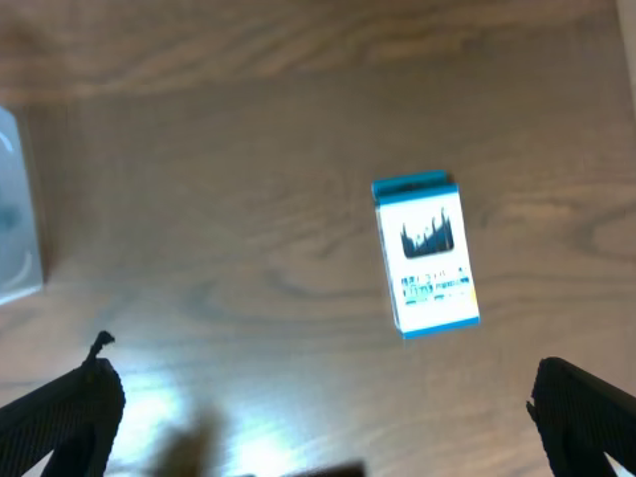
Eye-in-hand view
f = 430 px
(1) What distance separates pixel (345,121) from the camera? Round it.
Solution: 41 cm
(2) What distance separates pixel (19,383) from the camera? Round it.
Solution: 38 cm
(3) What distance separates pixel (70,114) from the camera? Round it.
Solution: 39 cm
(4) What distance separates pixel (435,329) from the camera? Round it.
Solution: 40 cm
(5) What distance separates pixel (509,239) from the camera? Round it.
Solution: 43 cm
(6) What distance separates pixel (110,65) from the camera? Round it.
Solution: 39 cm
